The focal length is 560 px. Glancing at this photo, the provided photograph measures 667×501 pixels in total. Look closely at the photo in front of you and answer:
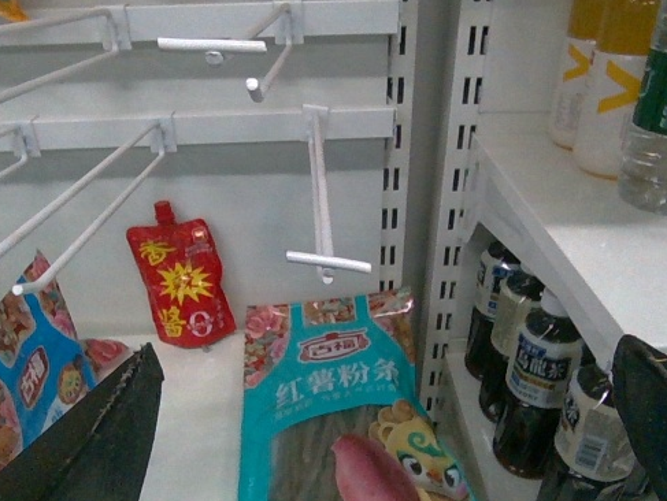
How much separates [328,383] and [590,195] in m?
0.289

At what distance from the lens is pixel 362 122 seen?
0.531 meters

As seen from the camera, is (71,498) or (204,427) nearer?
(71,498)

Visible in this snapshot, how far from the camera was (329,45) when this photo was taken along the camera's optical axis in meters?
0.512

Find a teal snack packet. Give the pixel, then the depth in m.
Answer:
(356, 442), 0.461 m

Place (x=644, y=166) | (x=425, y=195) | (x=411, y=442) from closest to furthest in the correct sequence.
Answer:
(x=644, y=166) → (x=411, y=442) → (x=425, y=195)

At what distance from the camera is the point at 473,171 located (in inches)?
22.54

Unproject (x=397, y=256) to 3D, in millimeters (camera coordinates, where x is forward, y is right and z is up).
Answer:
(661, 77, -8)

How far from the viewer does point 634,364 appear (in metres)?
0.094

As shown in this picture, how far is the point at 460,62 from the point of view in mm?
538

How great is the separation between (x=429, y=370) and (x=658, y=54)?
1.608 ft

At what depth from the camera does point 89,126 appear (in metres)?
0.509

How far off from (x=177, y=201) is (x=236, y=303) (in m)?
0.146

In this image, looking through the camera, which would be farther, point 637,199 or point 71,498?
point 637,199

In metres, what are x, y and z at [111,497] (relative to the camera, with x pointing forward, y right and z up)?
(0.080, -0.033, -0.036)

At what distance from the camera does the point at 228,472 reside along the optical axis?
49.2 centimetres

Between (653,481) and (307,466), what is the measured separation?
405 millimetres

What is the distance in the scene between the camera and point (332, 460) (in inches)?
18.01
